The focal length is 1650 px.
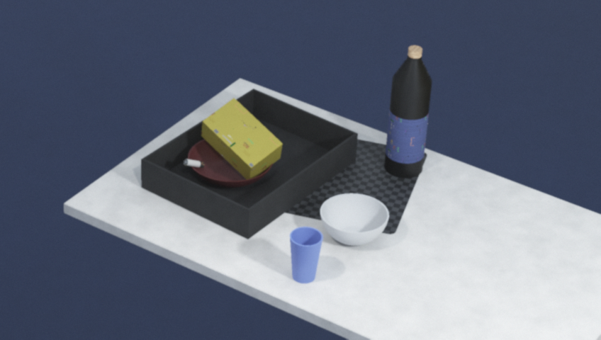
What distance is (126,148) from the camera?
216.30 inches

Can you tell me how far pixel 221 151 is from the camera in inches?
144.29

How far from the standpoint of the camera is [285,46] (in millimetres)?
6121

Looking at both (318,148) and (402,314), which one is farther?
(318,148)

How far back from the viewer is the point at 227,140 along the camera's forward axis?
3625 mm

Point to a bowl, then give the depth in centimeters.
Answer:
(354,218), 357.7 centimeters

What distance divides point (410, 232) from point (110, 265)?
1613mm

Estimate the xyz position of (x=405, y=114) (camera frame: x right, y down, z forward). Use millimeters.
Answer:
(231, -123, 3649)

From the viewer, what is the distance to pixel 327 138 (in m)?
3.804

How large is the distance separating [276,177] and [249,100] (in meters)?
0.258

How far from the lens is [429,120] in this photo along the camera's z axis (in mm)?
5739

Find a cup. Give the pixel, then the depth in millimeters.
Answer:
[305, 253], 3346 millimeters

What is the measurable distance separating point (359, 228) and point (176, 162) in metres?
0.461

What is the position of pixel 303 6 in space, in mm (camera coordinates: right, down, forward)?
(12, -631, 6387)

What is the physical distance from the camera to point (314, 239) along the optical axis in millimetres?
3394

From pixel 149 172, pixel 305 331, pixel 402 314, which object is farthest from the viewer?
pixel 305 331

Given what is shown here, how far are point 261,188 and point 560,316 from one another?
0.741 metres

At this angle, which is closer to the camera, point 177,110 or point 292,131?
point 292,131

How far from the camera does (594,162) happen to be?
5.564 metres
